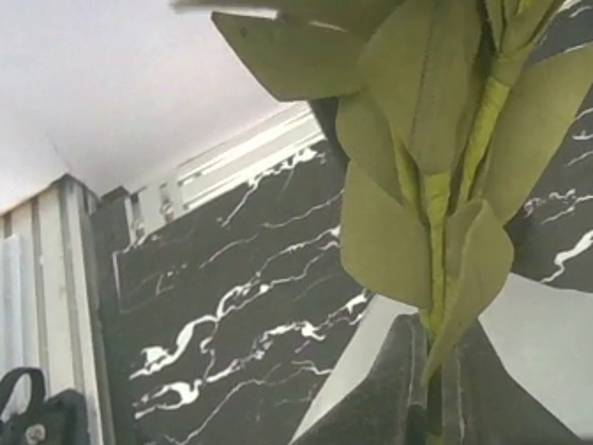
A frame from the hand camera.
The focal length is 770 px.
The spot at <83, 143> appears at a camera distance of 73.5 cm.
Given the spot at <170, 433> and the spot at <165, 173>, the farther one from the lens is the spot at <165, 173>.
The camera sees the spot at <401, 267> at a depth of 12.2 cm.
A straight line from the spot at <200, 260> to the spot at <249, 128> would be 14.4 cm long.
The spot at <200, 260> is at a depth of 63.7 cm.
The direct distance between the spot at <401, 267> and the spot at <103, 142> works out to 64.9 cm.
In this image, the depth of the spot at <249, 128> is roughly 71.5 cm.
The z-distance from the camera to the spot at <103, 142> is 73.9 cm.
